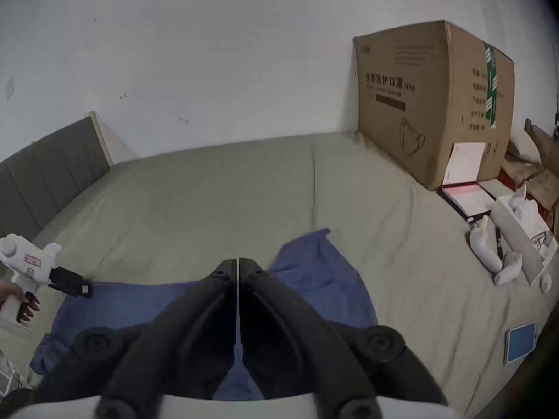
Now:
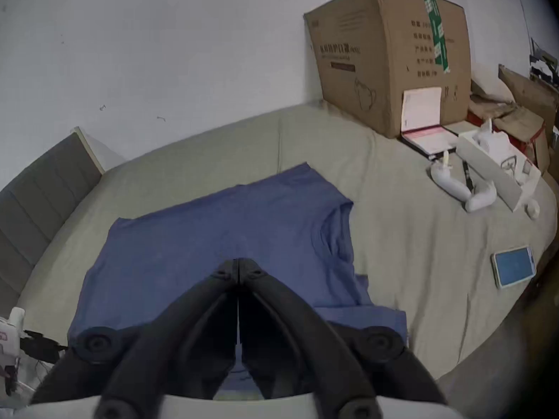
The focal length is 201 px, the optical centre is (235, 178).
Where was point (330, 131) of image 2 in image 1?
[368, 171]
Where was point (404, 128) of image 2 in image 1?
[445, 181]
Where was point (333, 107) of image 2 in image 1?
[369, 142]
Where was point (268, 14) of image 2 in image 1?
[317, 30]
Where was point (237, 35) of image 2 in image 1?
[281, 47]
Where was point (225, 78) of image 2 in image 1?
[260, 90]
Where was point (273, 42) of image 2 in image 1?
[318, 61]
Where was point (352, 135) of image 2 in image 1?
[391, 179]
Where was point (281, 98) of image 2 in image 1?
[315, 123]
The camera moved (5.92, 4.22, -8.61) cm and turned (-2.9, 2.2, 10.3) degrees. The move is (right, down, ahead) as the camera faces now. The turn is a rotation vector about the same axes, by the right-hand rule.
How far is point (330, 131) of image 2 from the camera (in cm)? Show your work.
In image 1: (368, 171)
Lens distortion: too large to triangulate
Depth ≈ 67.7 cm
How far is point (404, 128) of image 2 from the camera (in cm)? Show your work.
In image 1: (445, 181)
Lens distortion: too large to triangulate
Depth ≈ 50.1 cm
